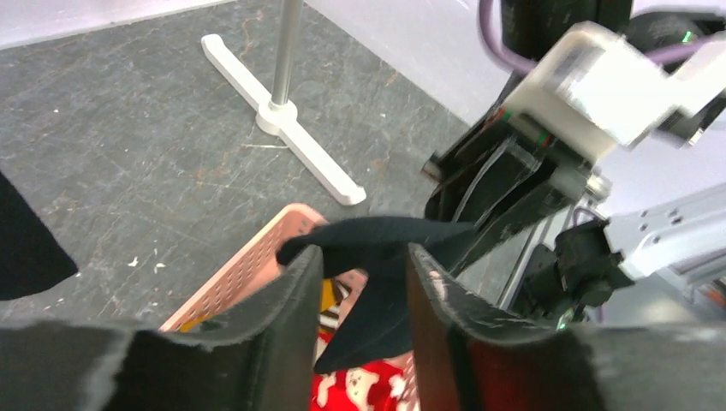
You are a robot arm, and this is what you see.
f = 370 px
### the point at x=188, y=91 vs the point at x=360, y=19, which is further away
point at x=360, y=19

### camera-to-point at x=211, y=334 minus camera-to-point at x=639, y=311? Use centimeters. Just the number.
-53.7

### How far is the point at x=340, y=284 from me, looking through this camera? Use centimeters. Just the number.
41.9

